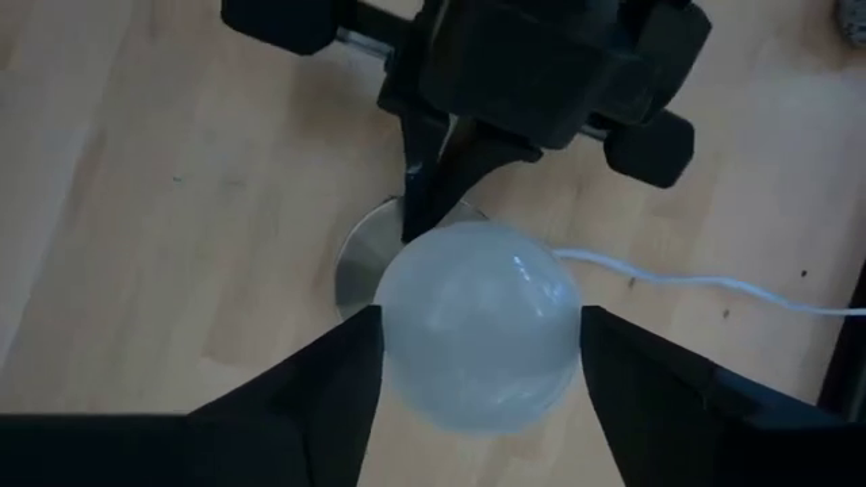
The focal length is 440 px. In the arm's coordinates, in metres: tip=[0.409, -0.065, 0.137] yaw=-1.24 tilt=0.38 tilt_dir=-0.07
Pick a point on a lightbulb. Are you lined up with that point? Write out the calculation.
Lightbulb: at (476, 295)
Going straight down, the gripper lands at: (479, 318)
Offset right in the picture ≈ -0.001 m
Offset up in the picture ≈ 0.007 m
Picture right, in the arm's axes = (cos(yaw), sin(yaw)) = (cos(-1.24), sin(-1.24)) = (0.325, -0.946)
Picture up, in the arm's axes = (-sin(yaw), cos(yaw)) = (0.946, 0.325)
Move = offset right · picture right + offset up · picture up = -0.001 · (0.325, -0.946) + 0.007 · (0.946, 0.325) = (0.006, 0.003) m
Target = tip + move = (0.409, -0.065) + (0.006, 0.003) = (0.415, -0.062) m
Length of the move = √(0.006² + 0.003²) = 0.007 m
Lined up (within 0.02 m)? 0.007 < 0.02, so yes
